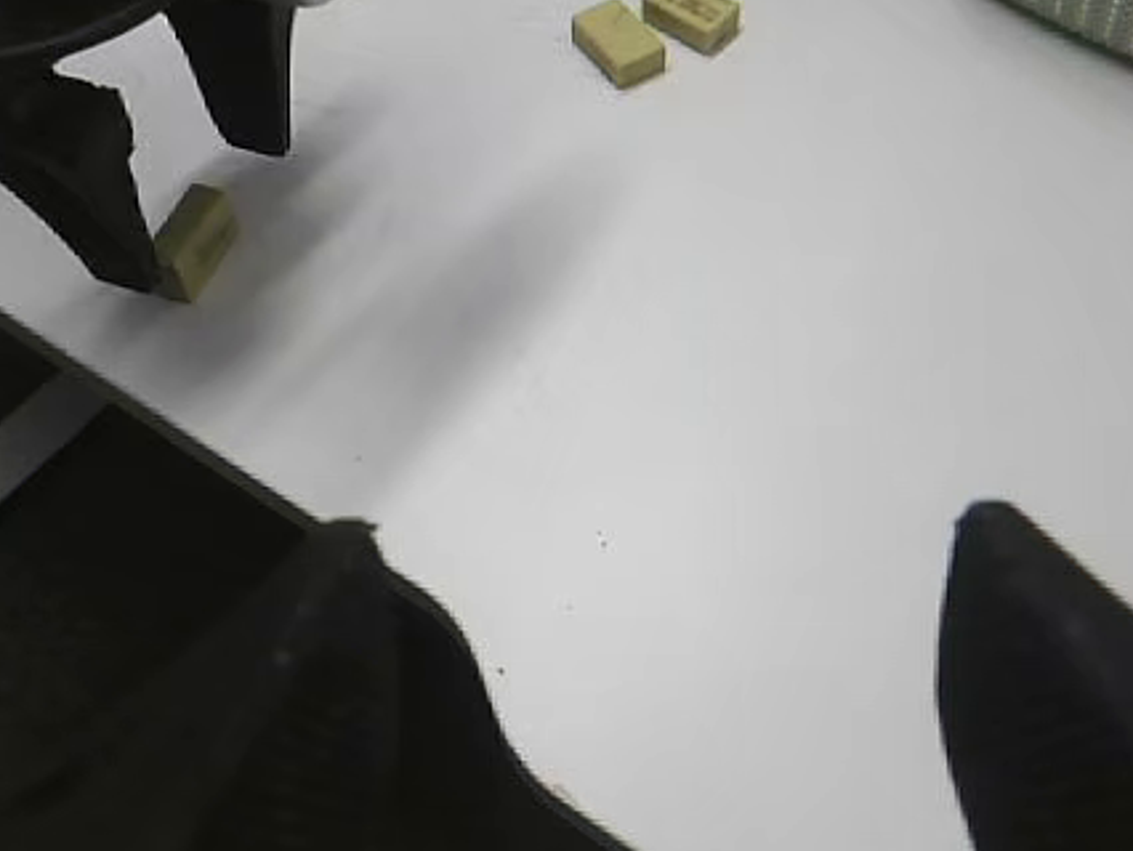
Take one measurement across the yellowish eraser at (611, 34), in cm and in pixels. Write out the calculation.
True span ≈ 3.4 cm
Edge pixels: (588, 11), (652, 75)
Span in the image = sqrt((652 - 588)^2 + (75 - 11)^2) = 91 px
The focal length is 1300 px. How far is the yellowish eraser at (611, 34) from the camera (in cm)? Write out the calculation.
Distance from the camera = focal length * true span / span in the image = 1300 * 3.4 / 91 = 48.6 cm
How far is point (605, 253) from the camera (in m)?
0.429
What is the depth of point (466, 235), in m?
0.432
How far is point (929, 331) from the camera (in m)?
0.414
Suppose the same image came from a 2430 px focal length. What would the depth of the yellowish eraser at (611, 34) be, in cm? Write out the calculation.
Distance from the camera = focal length * true span / span in the image = 2430 * 3.4 / 91 = 90.8 cm
